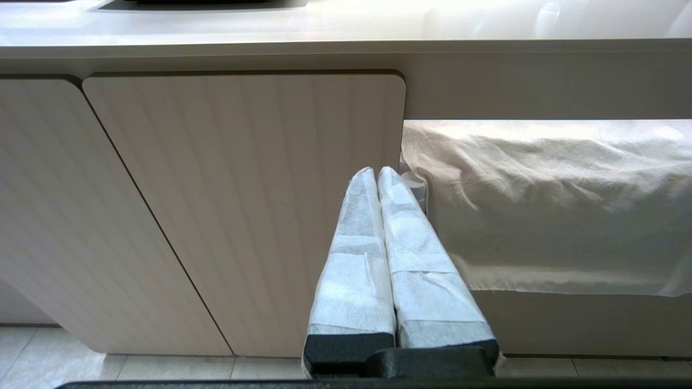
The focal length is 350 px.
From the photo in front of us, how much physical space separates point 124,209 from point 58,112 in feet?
0.618

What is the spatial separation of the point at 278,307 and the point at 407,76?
1.968 ft

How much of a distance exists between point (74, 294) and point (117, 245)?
286 mm

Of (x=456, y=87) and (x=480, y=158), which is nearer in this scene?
(x=456, y=87)

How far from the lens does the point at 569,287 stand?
735mm

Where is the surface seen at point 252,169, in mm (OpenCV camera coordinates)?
(-140, -44, 530)

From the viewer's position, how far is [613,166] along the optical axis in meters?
0.717

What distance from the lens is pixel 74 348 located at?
109.1 centimetres

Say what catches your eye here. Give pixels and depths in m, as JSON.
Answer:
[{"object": "cabinet door", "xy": [243, 205], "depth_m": 0.583}]

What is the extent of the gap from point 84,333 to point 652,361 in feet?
5.239

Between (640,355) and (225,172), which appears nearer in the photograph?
(225,172)

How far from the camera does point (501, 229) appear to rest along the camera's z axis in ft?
2.450

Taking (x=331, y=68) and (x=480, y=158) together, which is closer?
(x=331, y=68)

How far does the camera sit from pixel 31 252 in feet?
2.354

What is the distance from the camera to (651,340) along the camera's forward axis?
90.9 cm

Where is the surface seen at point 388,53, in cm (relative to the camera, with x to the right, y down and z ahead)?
(5.0, -17.1, 41.5)

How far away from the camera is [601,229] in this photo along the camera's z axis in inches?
28.56

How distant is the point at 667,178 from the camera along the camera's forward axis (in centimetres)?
68.9
